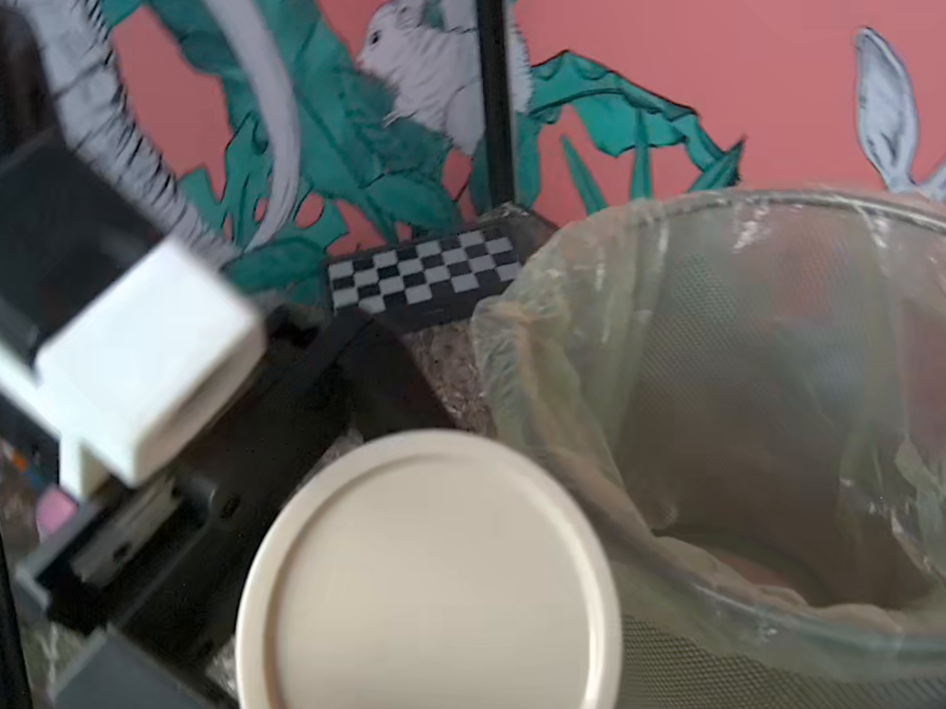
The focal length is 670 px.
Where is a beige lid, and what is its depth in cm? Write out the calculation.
Pixel: (426, 617)
Endpoints: (237, 650), (619, 650)
Apparent size = 619 - 237 = 382 px
Real size ≈ 7.9 cm
Depth = focal length * real size / apparent size = 670 * 7.9 / 382 = 13.9 cm
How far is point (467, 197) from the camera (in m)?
0.96
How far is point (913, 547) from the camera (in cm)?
40.7
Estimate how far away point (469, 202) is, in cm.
97.3
